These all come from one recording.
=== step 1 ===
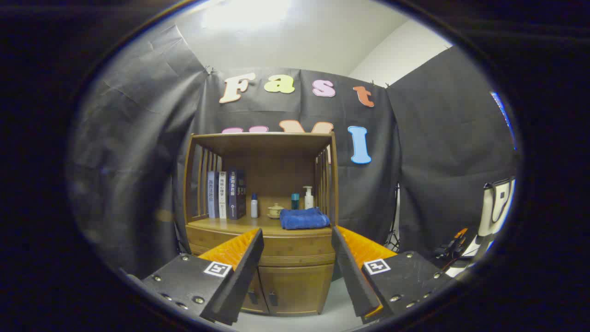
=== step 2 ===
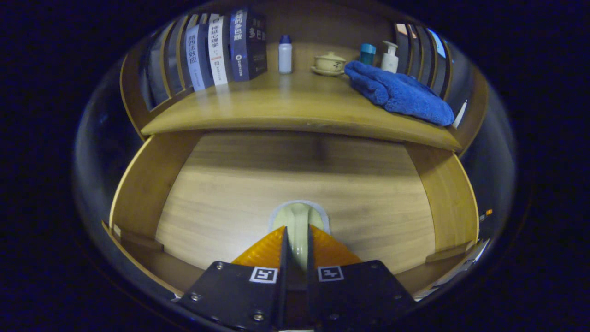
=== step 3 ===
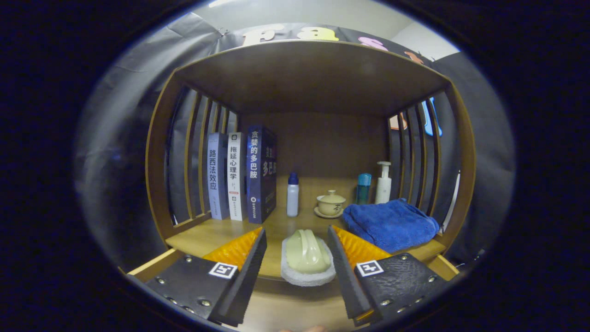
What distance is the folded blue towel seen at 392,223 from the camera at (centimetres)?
22.2
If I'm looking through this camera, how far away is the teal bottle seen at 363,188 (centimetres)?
39.5
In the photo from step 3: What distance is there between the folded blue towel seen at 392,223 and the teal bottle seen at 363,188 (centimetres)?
18.2
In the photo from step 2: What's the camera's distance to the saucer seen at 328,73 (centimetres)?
26.9
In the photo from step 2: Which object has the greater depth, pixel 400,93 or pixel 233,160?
pixel 233,160
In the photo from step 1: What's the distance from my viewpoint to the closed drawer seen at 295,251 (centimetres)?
41.4
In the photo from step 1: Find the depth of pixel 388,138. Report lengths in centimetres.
99.7
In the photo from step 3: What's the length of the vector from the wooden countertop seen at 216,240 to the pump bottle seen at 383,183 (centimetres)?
45.2
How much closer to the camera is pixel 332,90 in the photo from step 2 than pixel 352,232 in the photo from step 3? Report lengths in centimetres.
6.6
